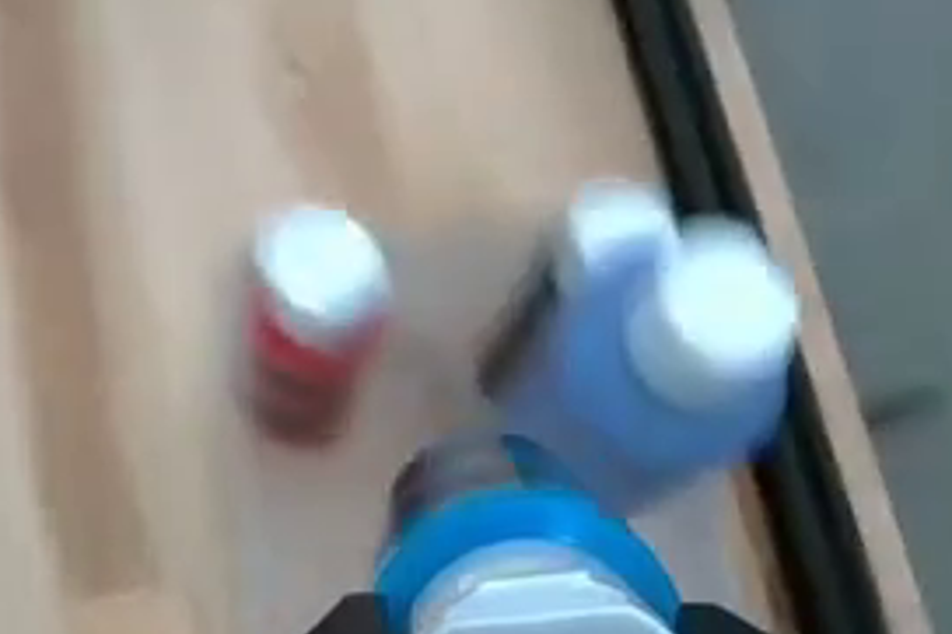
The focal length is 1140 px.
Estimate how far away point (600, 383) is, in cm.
24.3
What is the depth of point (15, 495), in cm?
34.4
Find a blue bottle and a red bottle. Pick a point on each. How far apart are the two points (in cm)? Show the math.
Blue bottle: pixel (645, 397), depth ≈ 23.3 cm
Red bottle: pixel (316, 257), depth ≈ 27.3 cm
Difference across the image ≈ 8.0 cm
Depth difference = 27.3 − 23.3 = 4.0 cm
Total distance = √(difference across the image² + depth difference²) = √(8.0² + 4.0²) = 8.9 cm
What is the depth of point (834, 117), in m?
1.512
